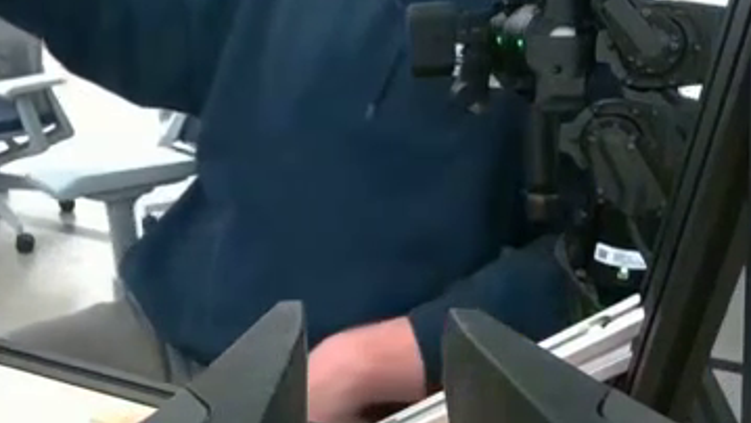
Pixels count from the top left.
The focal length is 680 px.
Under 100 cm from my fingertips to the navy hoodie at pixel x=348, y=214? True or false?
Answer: true
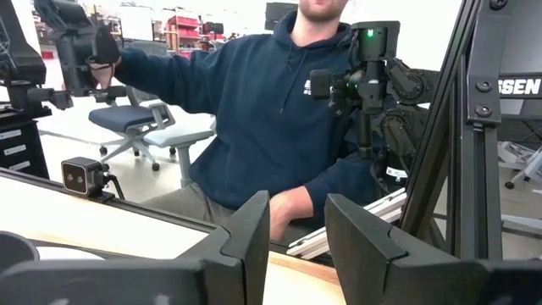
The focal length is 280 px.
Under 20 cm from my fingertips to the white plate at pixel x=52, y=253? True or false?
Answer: false
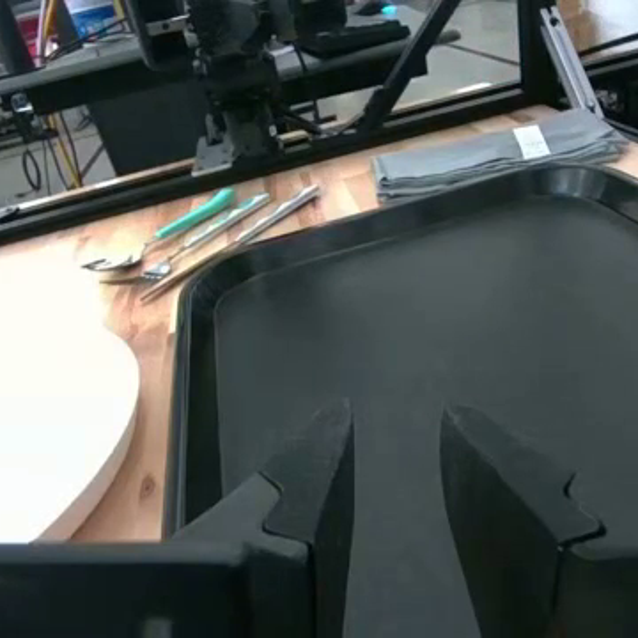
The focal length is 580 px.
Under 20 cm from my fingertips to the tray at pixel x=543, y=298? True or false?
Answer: false
